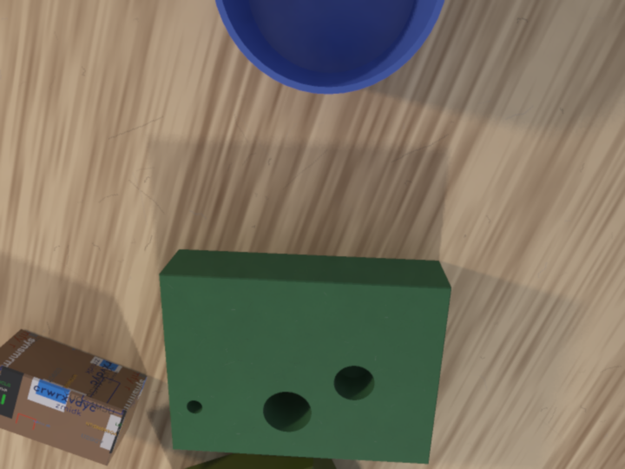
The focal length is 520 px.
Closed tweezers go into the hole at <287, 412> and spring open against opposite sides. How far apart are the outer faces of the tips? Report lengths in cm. 2 cm.
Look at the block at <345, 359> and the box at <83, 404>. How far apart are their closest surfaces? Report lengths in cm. 2 cm.
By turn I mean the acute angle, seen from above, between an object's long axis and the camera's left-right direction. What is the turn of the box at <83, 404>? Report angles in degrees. 23 deg.
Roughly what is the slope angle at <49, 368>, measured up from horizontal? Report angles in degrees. 90 deg.
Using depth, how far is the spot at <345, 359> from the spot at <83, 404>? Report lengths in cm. 12 cm.
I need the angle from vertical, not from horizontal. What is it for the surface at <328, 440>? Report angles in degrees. 90 deg.
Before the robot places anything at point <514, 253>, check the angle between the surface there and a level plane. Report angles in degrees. 0 deg.
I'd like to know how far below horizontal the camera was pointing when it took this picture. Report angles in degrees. 70 deg.
